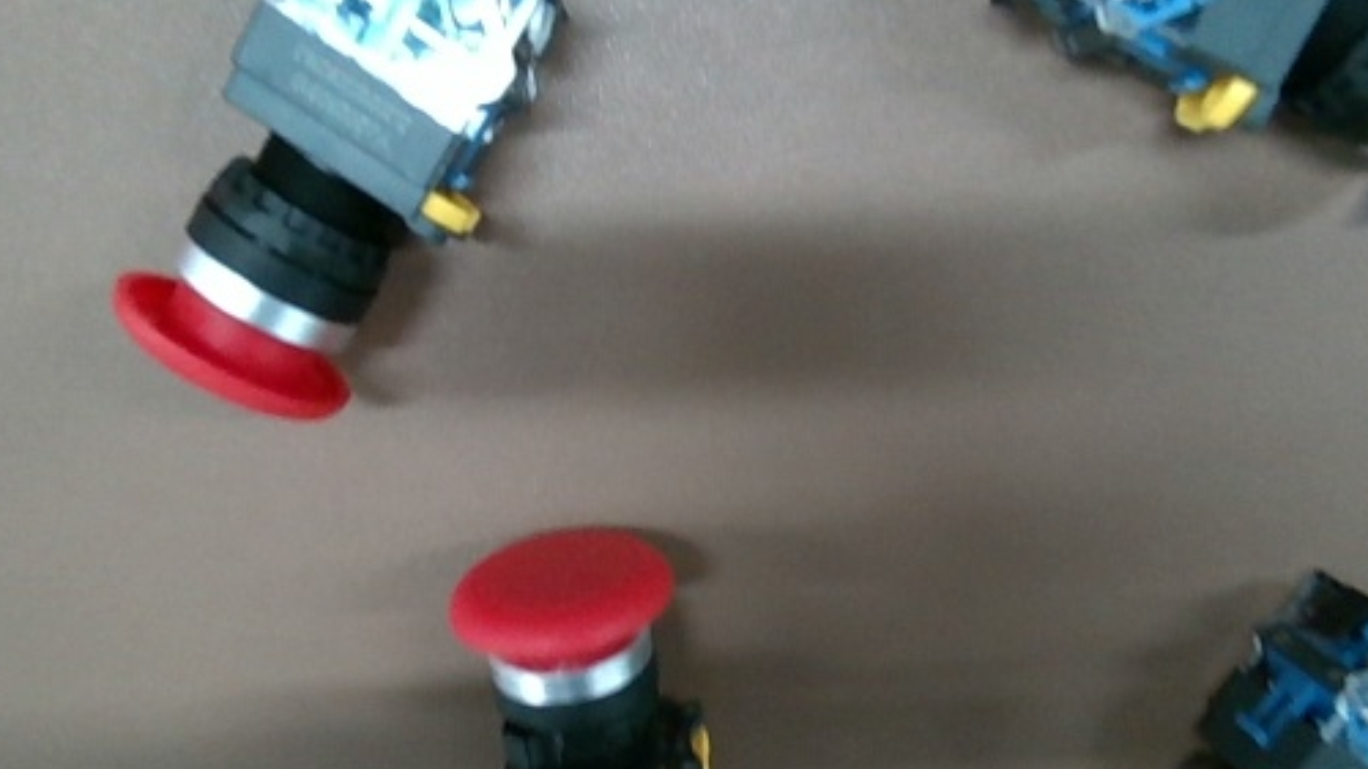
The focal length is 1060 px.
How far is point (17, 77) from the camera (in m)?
0.176
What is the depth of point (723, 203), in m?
0.182
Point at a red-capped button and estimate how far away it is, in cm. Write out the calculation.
Pixel: (551, 600)
Endpoints: (449, 614), (671, 585)
Size in the image = √((671 − 449)² + (614 − 585)²) = 224 px
Actual size ≈ 3.8 cm
Depth = focal length × actual size / size in the image = 1060 × 3.8 / 224 = 18.0 cm
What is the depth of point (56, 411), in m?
0.194
